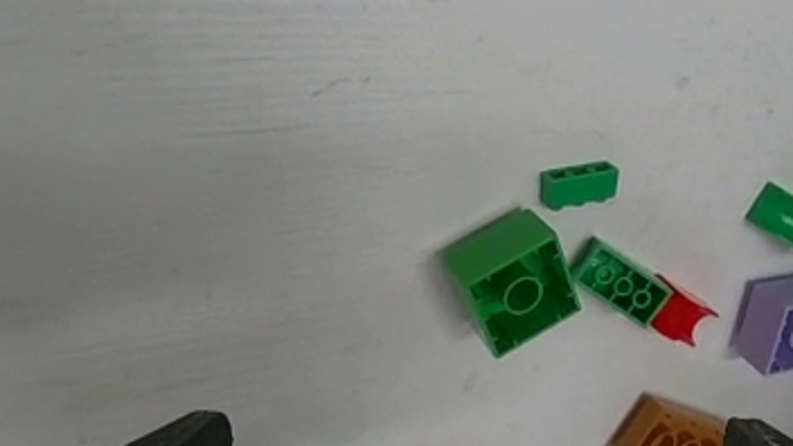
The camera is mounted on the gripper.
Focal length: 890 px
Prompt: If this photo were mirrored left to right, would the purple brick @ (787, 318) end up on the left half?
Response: yes

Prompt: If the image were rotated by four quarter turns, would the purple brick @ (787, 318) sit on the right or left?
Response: right

